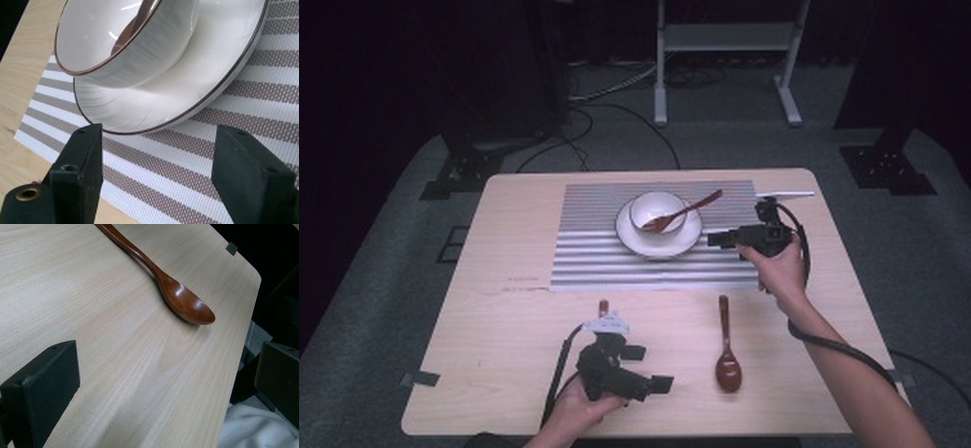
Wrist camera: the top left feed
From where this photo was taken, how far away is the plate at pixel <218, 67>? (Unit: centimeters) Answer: 19.8 cm
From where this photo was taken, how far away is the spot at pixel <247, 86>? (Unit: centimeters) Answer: 18.8 cm
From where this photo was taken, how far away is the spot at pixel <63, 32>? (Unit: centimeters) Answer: 22.5 cm
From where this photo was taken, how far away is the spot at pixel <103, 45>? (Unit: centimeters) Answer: 23.7 cm
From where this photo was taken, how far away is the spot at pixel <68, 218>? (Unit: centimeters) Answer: 7.1 cm
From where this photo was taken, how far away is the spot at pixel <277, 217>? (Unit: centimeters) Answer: 7.3 cm
